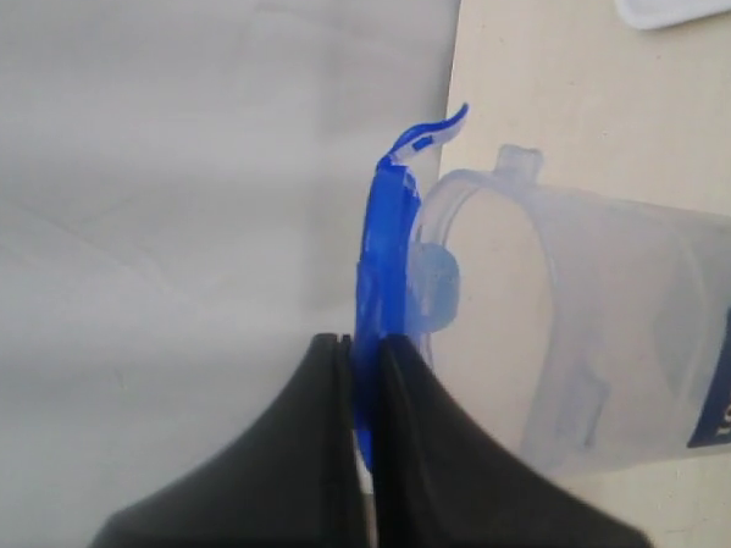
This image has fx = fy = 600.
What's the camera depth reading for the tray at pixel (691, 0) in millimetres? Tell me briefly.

284 millimetres from the camera.

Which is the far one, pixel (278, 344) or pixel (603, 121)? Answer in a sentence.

Pixel (278, 344) sits farther back.

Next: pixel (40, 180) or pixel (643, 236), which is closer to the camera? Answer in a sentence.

That's pixel (643, 236).

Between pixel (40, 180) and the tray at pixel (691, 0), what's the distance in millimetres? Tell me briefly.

Straight line: 425 millimetres.

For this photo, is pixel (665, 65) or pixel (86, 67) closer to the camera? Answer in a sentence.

The closer one is pixel (665, 65).

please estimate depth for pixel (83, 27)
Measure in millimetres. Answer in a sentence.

The depth is 428 millimetres.

